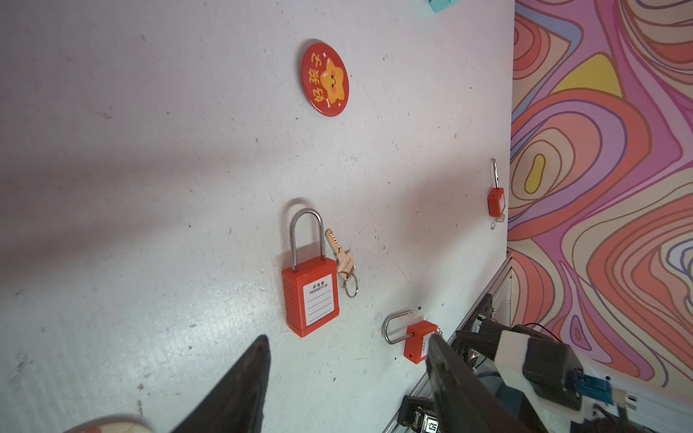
Question: If you edit the photo so the shackle at (304, 211) and the red padlock at (419, 331) trade places, would the red padlock at (419, 331) then be on the left or right of the shackle at (304, 211)?
Answer: Left

Question: A scanner reads this picture one horizontal line at a time, beginning with the top line. Which of the red padlock at (419, 331) or the shackle at (304, 211) does it reach first?
Answer: The shackle

Question: To tow the shackle at (304, 211) over to the red padlock at (419, 331), which way should the robot drag it, left or right?
Answer: Right

